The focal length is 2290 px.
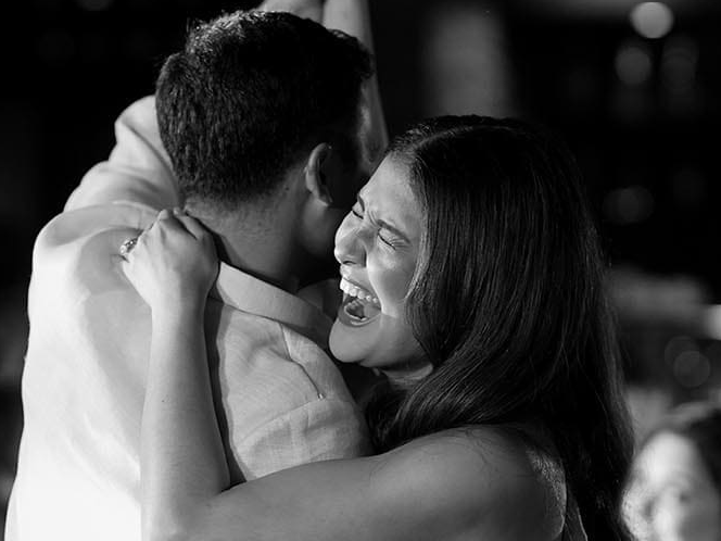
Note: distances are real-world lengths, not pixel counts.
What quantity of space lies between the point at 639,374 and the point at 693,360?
6.87 feet

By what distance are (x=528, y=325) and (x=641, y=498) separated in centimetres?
196

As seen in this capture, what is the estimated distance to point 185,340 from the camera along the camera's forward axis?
6.82 feet

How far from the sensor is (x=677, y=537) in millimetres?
3932

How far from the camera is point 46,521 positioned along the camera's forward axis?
2.25 meters

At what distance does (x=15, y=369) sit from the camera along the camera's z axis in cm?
680

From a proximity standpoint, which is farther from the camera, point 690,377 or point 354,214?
point 690,377

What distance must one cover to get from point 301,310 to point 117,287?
0.60 ft

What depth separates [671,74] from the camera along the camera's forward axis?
1231 cm

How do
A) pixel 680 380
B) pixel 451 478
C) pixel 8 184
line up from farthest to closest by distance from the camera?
1. pixel 8 184
2. pixel 680 380
3. pixel 451 478

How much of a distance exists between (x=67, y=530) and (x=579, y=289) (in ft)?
1.80

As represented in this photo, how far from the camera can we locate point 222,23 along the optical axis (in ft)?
7.35

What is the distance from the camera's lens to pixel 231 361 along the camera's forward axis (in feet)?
7.01

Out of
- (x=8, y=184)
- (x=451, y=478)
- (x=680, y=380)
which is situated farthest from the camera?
(x=8, y=184)

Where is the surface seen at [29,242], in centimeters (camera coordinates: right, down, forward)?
(-174, -15, 1204)

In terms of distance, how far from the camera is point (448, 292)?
211 centimetres

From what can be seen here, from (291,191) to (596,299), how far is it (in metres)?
0.31

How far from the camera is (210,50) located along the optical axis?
2.20 meters

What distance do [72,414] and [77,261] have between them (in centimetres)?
15

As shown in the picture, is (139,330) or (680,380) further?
(680,380)

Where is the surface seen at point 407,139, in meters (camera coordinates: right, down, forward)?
(0.04, -0.12, 2.17)

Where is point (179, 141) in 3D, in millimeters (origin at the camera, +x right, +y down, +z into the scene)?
(-174, -124, 2213)
